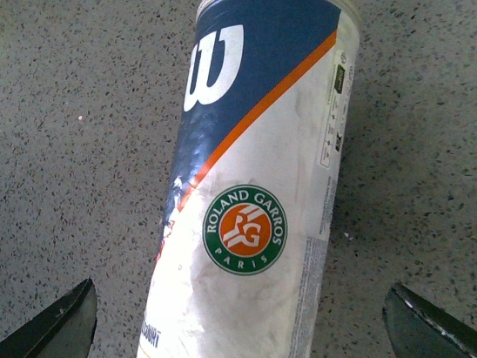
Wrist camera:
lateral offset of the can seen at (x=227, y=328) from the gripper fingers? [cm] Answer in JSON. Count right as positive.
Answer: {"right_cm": -0.1}
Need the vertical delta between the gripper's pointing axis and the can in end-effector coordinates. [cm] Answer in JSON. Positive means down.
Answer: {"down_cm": 1.5}
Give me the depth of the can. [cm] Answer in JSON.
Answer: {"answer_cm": 10.7}
